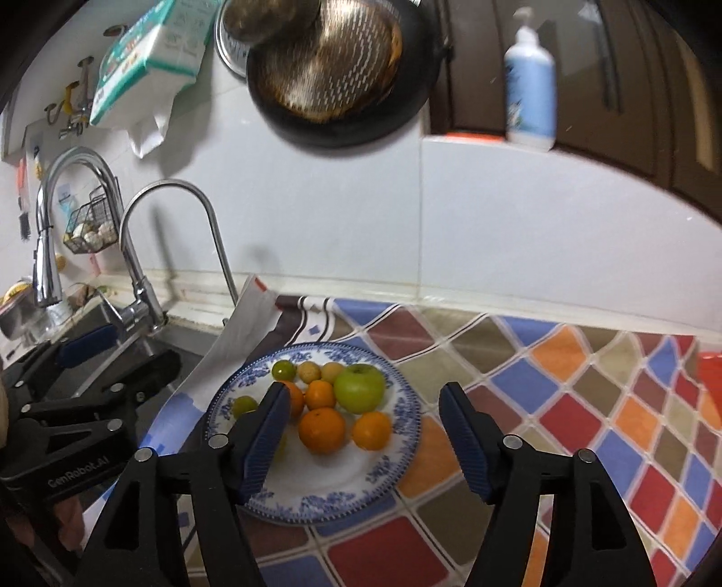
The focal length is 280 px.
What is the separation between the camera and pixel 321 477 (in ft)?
0.675

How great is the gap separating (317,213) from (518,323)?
292 millimetres

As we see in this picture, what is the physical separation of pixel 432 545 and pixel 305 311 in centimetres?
33.0

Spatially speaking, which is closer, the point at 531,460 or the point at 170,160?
the point at 531,460

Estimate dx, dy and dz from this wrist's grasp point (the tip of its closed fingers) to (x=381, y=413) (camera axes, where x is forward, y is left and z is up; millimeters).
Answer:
(108, -13, -56)

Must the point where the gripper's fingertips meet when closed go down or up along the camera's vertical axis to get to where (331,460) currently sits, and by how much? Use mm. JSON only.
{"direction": "down", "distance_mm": 96}

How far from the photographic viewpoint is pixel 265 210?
1.180 ft

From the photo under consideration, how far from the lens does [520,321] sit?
1.015ft

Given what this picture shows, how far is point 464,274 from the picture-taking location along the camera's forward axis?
1.089ft

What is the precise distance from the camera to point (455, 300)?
350mm

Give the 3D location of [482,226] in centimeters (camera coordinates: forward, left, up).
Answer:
(29.1, -13.6, 9.7)

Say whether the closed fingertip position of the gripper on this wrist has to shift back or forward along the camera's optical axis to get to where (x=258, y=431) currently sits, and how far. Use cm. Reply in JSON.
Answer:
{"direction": "back", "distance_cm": 4.9}

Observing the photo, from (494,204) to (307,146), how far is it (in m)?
0.232

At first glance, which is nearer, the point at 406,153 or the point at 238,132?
the point at 406,153

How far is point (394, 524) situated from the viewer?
0.170 metres

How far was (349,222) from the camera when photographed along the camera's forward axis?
1.108 feet

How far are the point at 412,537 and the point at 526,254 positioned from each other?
1.041 feet

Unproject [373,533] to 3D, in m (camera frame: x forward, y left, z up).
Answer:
(0.164, -0.006, -0.172)

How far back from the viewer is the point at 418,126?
25.0 centimetres

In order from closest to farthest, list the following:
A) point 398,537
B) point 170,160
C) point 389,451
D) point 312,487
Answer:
point 398,537, point 312,487, point 389,451, point 170,160

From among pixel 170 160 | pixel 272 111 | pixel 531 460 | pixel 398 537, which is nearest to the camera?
pixel 531 460

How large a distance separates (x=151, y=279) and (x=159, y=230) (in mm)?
145

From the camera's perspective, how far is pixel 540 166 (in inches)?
9.07

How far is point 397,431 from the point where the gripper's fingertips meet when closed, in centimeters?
13.5

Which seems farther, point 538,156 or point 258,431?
point 538,156

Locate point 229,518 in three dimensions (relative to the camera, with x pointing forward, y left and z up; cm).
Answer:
(4.5, 3.1, -4.8)

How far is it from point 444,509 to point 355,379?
0.141 m
